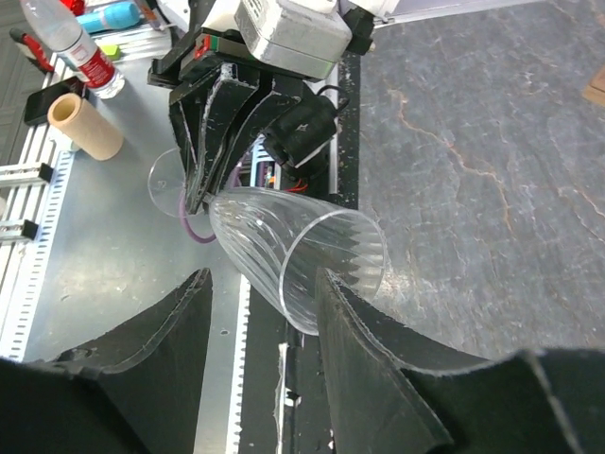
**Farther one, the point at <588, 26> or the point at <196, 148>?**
point at <588, 26>

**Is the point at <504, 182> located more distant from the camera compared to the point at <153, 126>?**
no

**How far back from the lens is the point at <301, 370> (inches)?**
19.7

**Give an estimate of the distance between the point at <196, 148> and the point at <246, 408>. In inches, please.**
13.9

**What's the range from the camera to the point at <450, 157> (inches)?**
22.2

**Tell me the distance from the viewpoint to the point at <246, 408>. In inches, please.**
19.5

